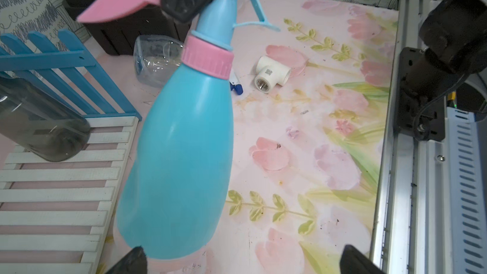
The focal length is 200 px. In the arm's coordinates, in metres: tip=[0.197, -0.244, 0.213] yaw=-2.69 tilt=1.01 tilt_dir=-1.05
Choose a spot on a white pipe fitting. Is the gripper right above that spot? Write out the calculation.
White pipe fitting: at (270, 73)
Spot straight below the gripper: (260, 266)
Error right in the image ≈ 0.035 m
Error up in the image ≈ 0.289 m
Image right, in the arm's axes = (cos(yaw), sin(yaw)) = (cos(-2.69), sin(-2.69)) = (-0.900, -0.436)
Image up, in the arm's axes = (-sin(yaw), cos(yaw)) = (0.436, -0.900)
Move = error right × image right + error up × image up = 0.035 × (-0.900, -0.436) + 0.289 × (0.436, -0.900) = (0.095, -0.275) m
Target = tip + move = (0.197, -0.244) + (0.095, -0.275) = (0.292, -0.519) m
Length of the move = √(0.095² + (-0.275)²) = 0.291 m
Lined up (within 0.02 m)? 0.291 ≥ 0.02, so no
